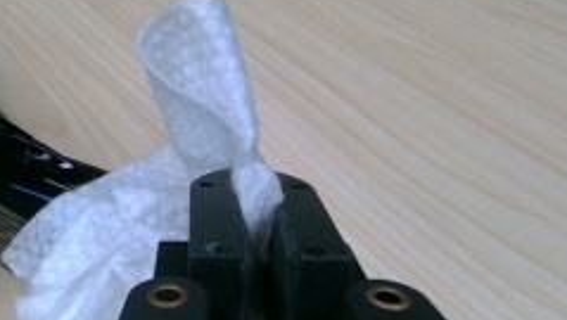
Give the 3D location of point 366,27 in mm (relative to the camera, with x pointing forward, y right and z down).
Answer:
(291, 43, -71)

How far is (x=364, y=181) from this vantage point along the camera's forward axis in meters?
0.221

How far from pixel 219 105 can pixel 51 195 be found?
6.5 cm

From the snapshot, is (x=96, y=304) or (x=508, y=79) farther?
(x=508, y=79)

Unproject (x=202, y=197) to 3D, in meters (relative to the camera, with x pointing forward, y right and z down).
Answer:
(0.089, -0.014, 0.007)

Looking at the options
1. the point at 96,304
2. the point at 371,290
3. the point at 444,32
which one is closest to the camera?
the point at 371,290

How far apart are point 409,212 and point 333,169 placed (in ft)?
0.113

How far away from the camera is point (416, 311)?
6.7 cm

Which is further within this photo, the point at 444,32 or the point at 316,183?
the point at 444,32

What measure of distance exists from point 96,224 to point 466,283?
5.53 inches

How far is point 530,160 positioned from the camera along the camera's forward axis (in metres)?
0.241

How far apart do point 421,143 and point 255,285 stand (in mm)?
166

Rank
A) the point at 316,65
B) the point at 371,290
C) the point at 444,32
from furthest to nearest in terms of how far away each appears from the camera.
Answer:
the point at 444,32 → the point at 316,65 → the point at 371,290

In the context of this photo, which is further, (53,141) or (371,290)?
(53,141)

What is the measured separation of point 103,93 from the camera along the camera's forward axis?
236 mm

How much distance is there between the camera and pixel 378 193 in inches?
8.59

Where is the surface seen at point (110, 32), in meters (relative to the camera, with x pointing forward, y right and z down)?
(0.265, -0.092, -0.068)

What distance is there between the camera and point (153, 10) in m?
0.281

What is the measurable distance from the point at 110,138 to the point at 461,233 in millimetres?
148

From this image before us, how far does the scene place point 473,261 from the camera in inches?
8.01

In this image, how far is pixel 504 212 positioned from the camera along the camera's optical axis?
0.221m

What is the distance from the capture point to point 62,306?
102mm
